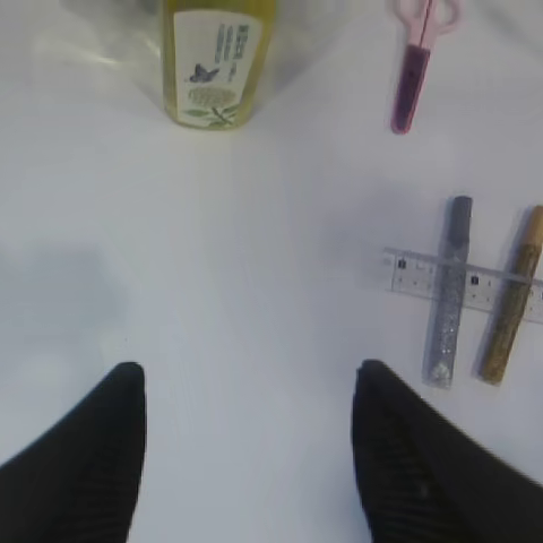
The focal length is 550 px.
**left or right to line up w/ the silver pen at (451, 279)?**
right

**left or right to line up w/ the gold pen at (513, 308)?**
right

**left or right to line up w/ the scissors?**
right

